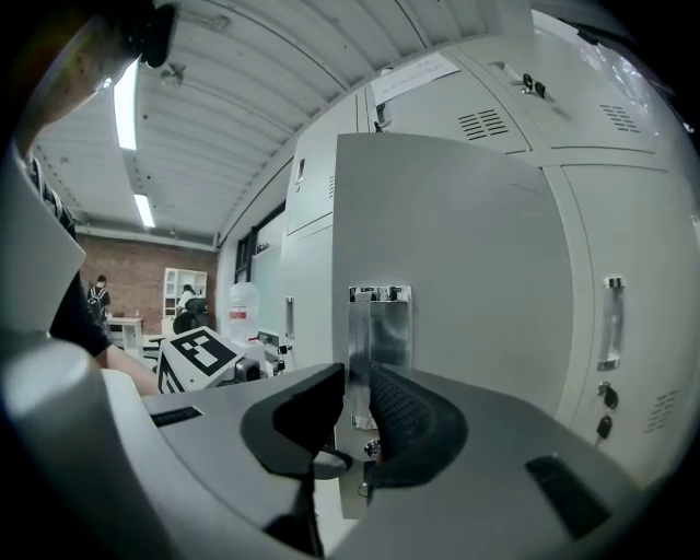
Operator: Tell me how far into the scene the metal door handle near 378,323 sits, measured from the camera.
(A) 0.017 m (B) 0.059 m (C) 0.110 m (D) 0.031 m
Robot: C
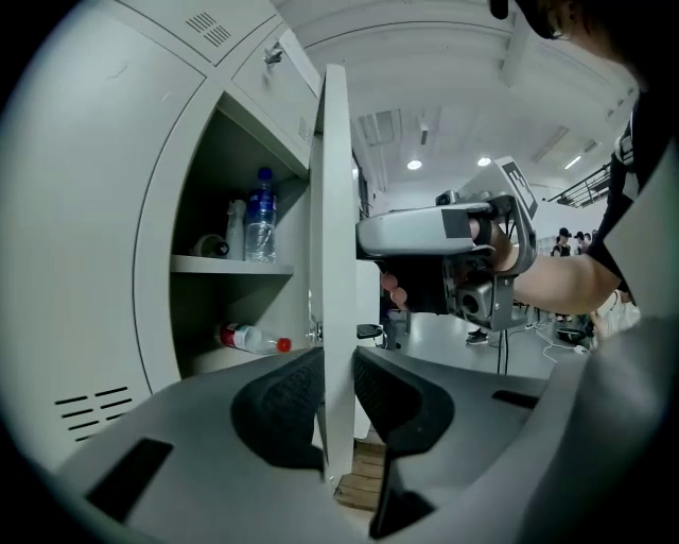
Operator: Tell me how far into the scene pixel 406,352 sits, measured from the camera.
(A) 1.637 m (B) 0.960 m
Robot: A
